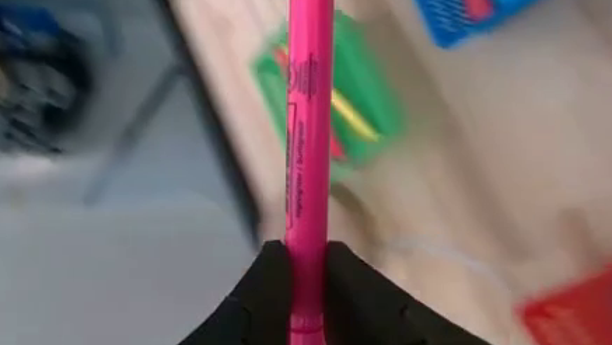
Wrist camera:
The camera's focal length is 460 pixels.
Input: Nearer to camera: the pink marker at 304,128, or the spot at 244,0?
Output: The closer one is the pink marker at 304,128.
Input: Compared with the spot at 314,267, is the spot at 35,146 closer to the camera?
Output: No
Input: When you look at this picture and think about how far things are from the camera, which would you say is nearer, the spot at 191,45 or the spot at 76,219?
Output: Going with the spot at 76,219.
Input: I want to know how far the spot at 6,83 is from the camera. Roughly is fine.
Output: 108 inches from the camera.
Input: Along the viewing direction, how far away is the spot at 479,314? Roughly is fine.
Output: That's 16 inches.
